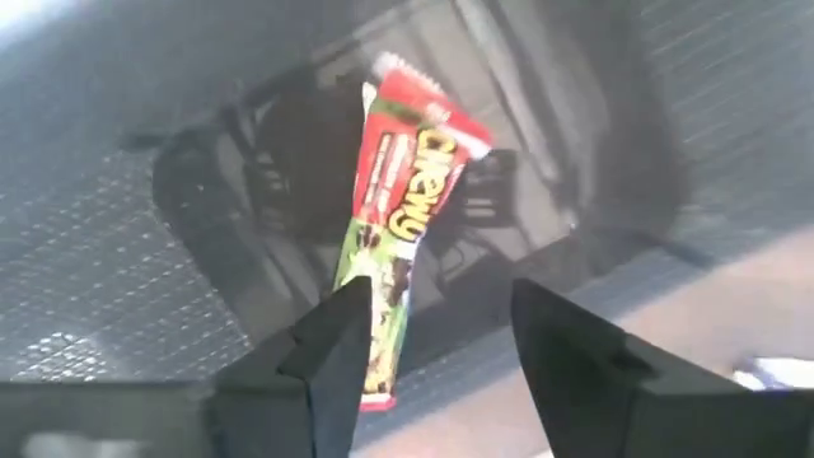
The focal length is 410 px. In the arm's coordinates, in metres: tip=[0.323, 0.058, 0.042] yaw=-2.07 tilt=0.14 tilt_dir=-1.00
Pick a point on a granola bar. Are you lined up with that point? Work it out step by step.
Granola bar: at (406, 209)
Spot straight below the gripper: (426, 243)
Gap right in the image ≈ -0.010 m
Gap up in the image ≈ 0.020 m
Image right, in the arm's axes = (cos(yaw), sin(yaw)) = (cos(-2.07), sin(-2.07)) = (-0.479, -0.878)
Image up, in the arm's axes = (-sin(yaw), cos(yaw)) = (0.878, -0.479)
Move = gap right * image right + gap up * image up = -0.010 * (-0.479, -0.878) + 0.020 * (0.878, -0.479) = (0.022, -0.001) m
Goal = tip + move = (0.323, 0.058) + (0.022, -0.001) = (0.345, 0.057) m
Distance to move = sqrt(0.022^2 + (-0.001)^2) = 0.022 m
Lined up (within 0.02 m)? 0.022 >= 0.02, so no
